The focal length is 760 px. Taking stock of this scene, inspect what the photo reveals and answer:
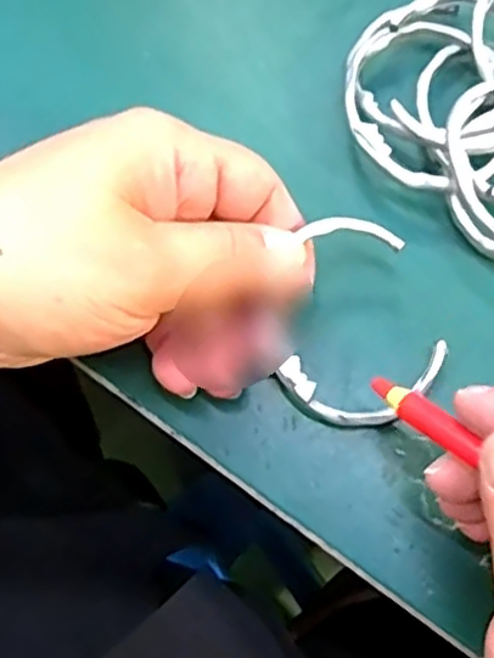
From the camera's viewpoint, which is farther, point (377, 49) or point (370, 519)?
point (377, 49)

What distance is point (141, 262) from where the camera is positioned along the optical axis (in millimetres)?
203

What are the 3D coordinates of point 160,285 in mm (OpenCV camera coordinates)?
(-22, -11, 207)

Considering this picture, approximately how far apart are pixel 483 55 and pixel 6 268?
7.00 inches

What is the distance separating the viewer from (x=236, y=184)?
233 mm

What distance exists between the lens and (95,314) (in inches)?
8.06

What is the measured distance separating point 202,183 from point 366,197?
7.2cm

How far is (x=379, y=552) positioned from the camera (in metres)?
0.238

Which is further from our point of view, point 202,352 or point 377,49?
point 377,49

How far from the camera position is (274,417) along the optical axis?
10.09 inches

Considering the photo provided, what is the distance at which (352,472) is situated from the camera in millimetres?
246

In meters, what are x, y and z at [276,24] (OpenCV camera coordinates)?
(0.013, -0.115, 0.300)

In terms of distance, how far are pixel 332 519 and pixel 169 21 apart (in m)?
0.199

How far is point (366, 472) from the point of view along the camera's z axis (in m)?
0.246

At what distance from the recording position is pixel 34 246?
20.1 centimetres

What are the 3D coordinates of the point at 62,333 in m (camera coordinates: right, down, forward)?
(-0.047, 0.002, 0.206)

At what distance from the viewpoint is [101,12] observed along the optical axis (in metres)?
0.311

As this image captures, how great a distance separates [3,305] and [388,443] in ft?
0.410

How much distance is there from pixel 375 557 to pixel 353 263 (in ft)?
0.330

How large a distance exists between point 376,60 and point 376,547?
0.578ft
